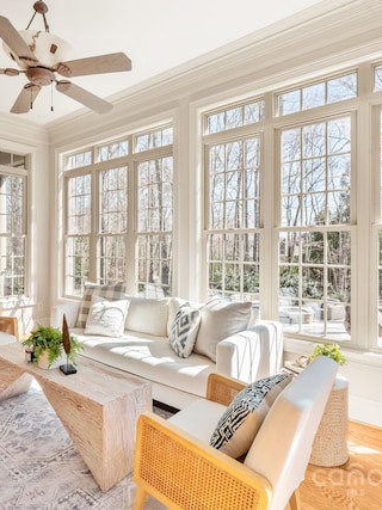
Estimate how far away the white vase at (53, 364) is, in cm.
239.8
